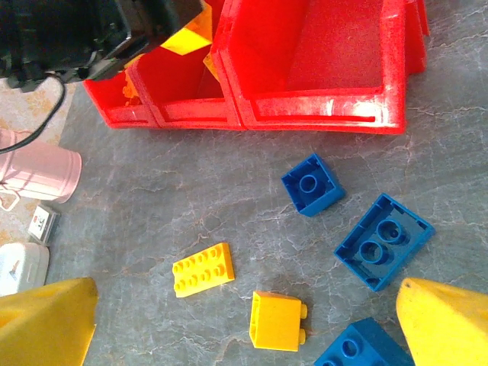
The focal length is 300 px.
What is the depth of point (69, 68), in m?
0.174
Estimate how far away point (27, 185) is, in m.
0.435
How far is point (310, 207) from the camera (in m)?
0.203
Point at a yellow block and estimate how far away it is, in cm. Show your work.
Location: (278, 320)
Edge pixels: (276, 350), (281, 295)
Apparent size = sqrt((281 - 276)**2 + (350 - 295)**2) = 55 px
Real size ~ 3.4 cm
Distance from the camera = focal length * real size / apparent size = 300 * 3.4 / 55 = 18.5 cm
